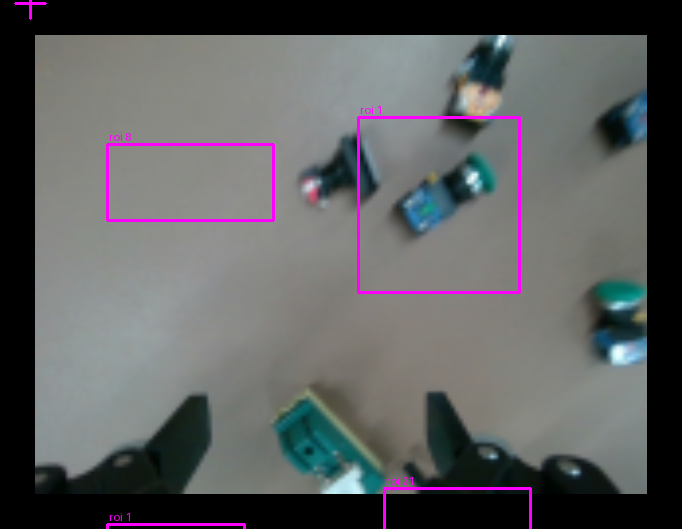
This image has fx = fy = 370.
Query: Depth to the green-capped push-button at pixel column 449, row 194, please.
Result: The depth is 308 mm.
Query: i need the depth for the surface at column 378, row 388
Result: Somewhere near 368 mm.
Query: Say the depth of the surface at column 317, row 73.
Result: The depth is 309 mm.
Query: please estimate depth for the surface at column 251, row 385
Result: The camera is 358 mm from the surface at column 251, row 385.
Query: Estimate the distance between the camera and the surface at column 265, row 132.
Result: It's roughly 316 mm from the lens.
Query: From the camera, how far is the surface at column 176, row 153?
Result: Approximately 315 mm.
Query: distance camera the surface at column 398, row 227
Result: Looks like 338 mm.
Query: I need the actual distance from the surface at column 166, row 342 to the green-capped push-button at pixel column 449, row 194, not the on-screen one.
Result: About 289 mm.
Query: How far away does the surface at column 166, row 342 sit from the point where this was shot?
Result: The depth is 345 mm.
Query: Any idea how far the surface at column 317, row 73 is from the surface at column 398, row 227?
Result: I'd say 148 mm.
